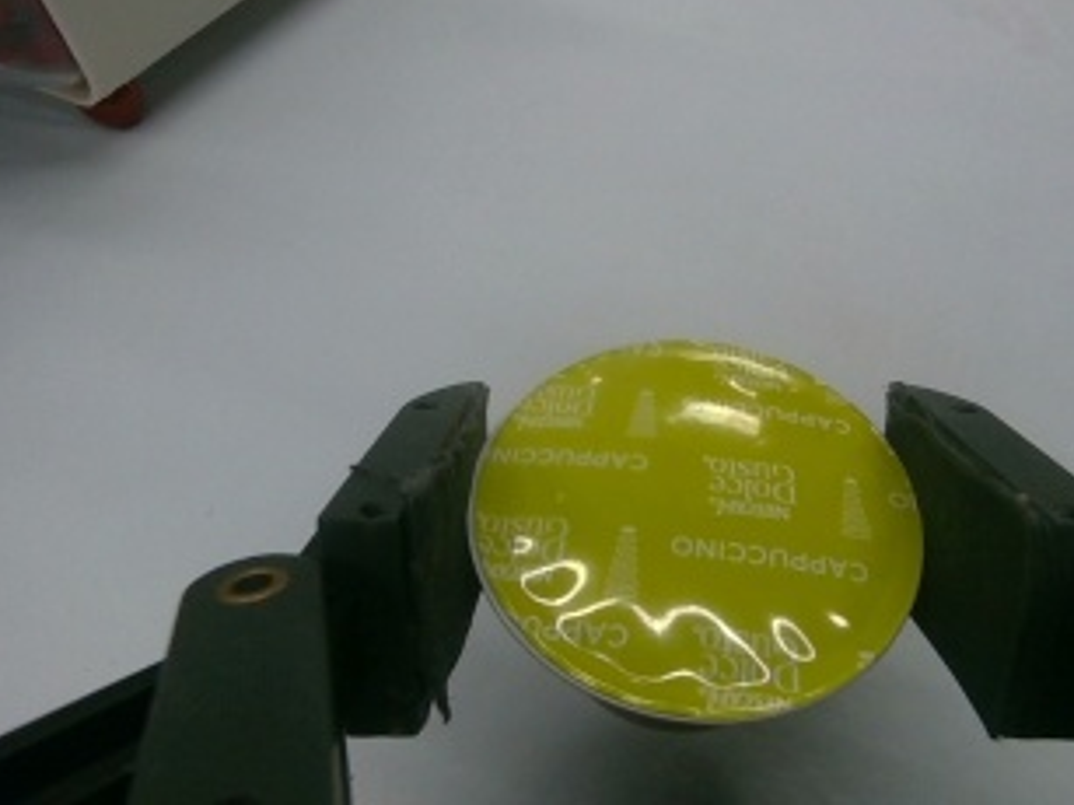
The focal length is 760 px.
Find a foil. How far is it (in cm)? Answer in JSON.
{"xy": [697, 523], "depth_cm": 8.5}
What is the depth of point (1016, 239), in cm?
19.9
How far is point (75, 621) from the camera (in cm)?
13.4
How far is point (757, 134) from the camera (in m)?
0.225
